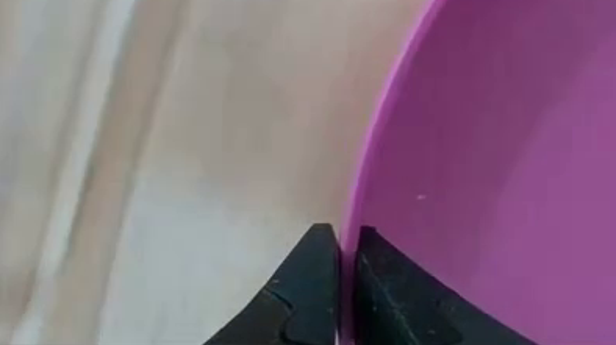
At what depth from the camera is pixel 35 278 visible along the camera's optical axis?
14.0 centimetres

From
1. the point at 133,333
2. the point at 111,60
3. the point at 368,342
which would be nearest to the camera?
the point at 368,342

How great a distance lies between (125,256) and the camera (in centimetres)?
14.2

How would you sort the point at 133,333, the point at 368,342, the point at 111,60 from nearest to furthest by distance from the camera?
the point at 368,342
the point at 111,60
the point at 133,333

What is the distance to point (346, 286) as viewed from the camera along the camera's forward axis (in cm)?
9.2

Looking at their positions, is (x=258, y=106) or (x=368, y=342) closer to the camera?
(x=368, y=342)

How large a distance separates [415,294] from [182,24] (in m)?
0.09

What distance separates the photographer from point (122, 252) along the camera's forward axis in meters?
0.14

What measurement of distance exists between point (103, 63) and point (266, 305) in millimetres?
88

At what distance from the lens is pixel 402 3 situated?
5.28 inches

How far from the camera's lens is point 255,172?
141mm

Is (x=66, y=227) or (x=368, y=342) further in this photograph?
(x=66, y=227)

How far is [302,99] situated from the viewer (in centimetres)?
13.7

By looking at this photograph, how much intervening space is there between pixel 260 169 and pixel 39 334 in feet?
0.26

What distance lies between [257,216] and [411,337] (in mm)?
86

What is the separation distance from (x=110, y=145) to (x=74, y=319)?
0.05 metres

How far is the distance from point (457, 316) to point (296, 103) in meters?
0.08

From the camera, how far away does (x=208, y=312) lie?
0.15 meters

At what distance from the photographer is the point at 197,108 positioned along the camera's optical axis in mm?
134

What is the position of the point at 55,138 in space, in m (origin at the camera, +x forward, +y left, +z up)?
(0.131, 0.066, 0.009)

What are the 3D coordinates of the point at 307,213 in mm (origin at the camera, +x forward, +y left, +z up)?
(146, 0, -12)

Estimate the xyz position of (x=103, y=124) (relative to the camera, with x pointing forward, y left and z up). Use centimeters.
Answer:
(13.2, 5.4, 1.3)

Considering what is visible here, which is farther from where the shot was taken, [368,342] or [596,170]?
[596,170]
